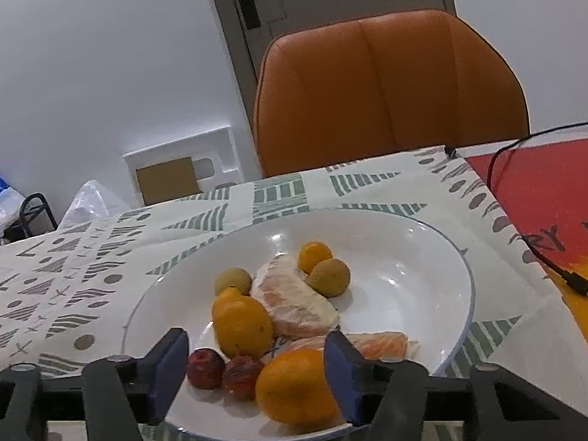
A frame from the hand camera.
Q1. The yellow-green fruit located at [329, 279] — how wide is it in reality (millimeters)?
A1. 25 mm

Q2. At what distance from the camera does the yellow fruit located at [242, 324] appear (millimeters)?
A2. 242 mm

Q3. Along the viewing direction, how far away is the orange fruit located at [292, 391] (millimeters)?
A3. 188 mm

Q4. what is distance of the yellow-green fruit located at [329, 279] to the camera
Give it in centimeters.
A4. 28.3 cm

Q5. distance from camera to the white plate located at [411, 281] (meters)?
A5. 0.261 m

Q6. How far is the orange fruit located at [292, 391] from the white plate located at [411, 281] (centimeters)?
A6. 11.6 cm

